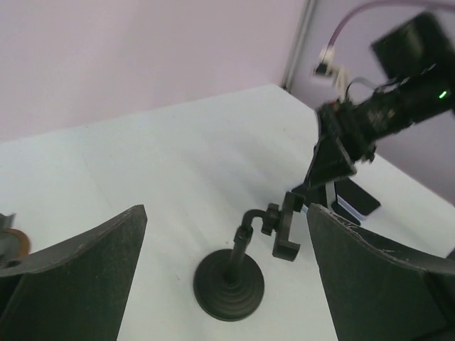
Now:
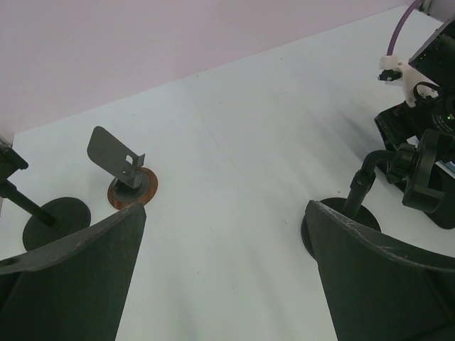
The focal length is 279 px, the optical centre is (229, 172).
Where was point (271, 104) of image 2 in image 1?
[165, 159]
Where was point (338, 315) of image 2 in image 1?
on the gripper
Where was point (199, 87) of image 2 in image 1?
[89, 139]
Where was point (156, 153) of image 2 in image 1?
[31, 211]
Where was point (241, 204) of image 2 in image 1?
hidden
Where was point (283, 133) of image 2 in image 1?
[176, 187]
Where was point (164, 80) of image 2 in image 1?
[48, 129]
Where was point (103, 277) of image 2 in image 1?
on the gripper
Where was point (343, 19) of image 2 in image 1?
[229, 88]
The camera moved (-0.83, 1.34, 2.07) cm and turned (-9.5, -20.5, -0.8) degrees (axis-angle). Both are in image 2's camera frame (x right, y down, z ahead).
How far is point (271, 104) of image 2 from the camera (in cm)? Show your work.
Match in image 1: (165, 159)
Lens distortion: small
With the camera's turn undone = (165, 159) rotated by (9.5, 20.5, 0.8) degrees = (267, 112)
Disparity in y = 112 - 104 = 8 px, too small to triangulate
Estimated depth ~ 60.3 cm
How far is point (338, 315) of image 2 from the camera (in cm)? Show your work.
Match in image 1: it moves with the camera, so can't triangulate
Estimated depth ~ 10.9 cm
